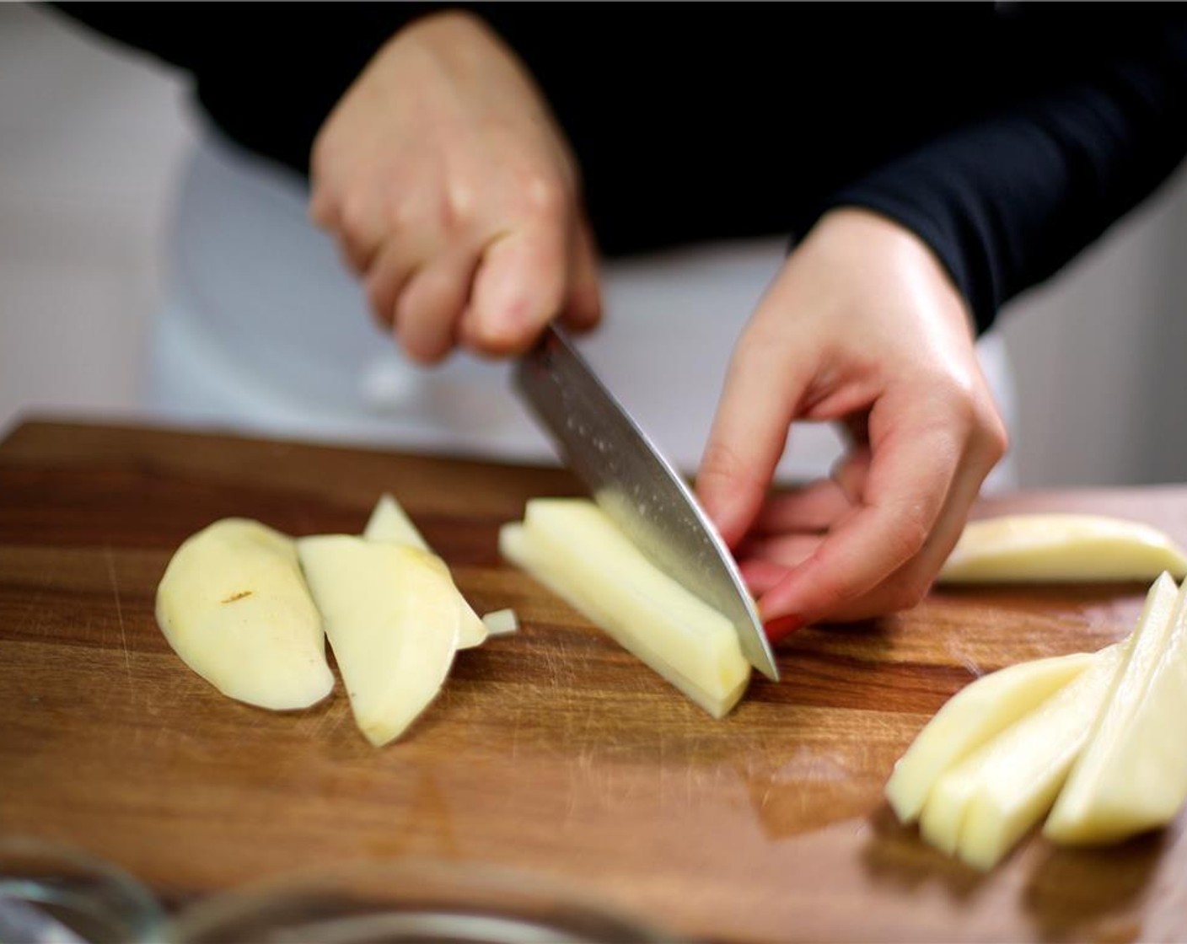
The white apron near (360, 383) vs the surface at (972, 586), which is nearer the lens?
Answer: The surface at (972, 586)
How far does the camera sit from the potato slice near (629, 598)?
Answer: Approximately 59.3 cm
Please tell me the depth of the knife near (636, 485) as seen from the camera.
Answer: Approximately 61.5 cm
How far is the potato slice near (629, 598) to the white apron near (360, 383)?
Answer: Approximately 24.3 cm
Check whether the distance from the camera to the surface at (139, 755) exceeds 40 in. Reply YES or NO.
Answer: NO
